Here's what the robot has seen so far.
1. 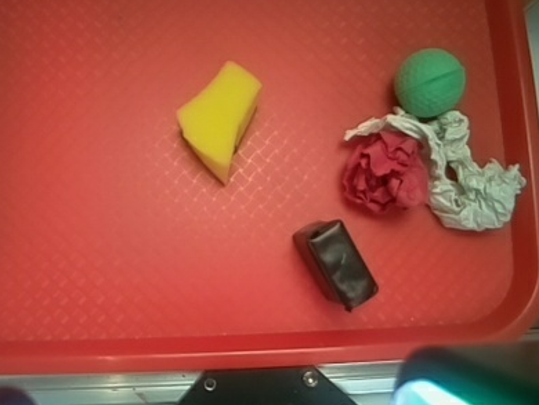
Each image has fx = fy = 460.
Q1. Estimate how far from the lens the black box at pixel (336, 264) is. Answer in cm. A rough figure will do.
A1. 25 centimeters.

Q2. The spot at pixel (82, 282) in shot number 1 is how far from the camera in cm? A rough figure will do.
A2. 27 centimeters.

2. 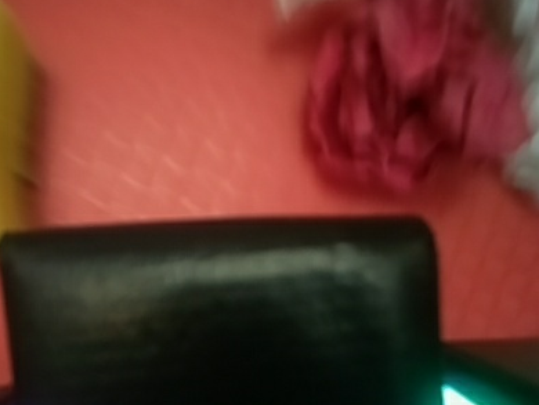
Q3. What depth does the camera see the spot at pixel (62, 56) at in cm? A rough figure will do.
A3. 12 centimeters.

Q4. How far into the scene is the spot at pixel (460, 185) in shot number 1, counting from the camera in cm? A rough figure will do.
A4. 28 centimeters.

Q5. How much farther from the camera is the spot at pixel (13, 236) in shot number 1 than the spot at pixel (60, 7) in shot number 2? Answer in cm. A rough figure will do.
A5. 14 centimeters.

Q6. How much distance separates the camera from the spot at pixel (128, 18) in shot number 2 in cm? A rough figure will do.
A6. 13 centimeters.

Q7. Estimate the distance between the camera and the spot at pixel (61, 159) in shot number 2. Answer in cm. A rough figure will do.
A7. 12 centimeters.

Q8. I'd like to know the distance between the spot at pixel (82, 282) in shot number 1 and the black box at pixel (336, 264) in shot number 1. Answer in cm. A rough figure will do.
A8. 15 centimeters.

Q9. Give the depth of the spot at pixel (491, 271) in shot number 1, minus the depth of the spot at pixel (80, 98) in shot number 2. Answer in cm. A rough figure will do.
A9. 17 centimeters.

